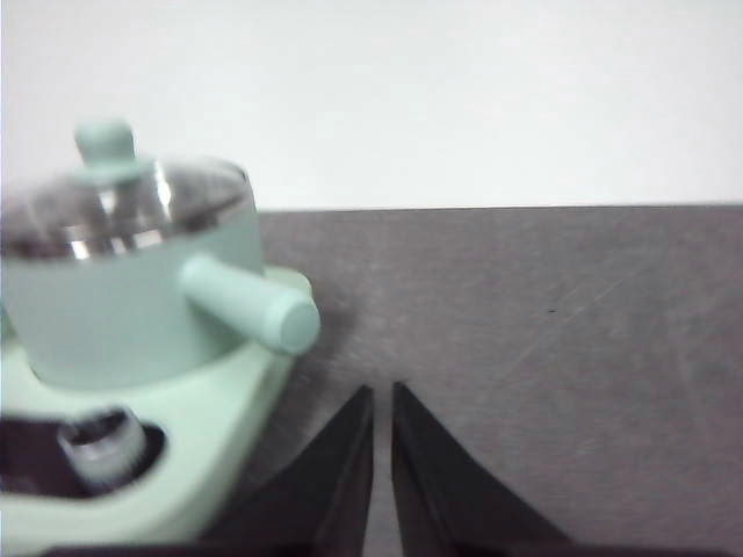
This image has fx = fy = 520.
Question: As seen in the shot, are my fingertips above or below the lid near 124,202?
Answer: In the shot, the fingertips are below the lid near 124,202.

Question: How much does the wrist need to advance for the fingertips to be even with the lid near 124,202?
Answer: 19.9 centimeters forward.

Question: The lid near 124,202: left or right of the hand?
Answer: Left, no doubt.

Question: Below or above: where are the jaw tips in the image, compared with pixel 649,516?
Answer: The jaw tips appear above pixel 649,516 in the image.

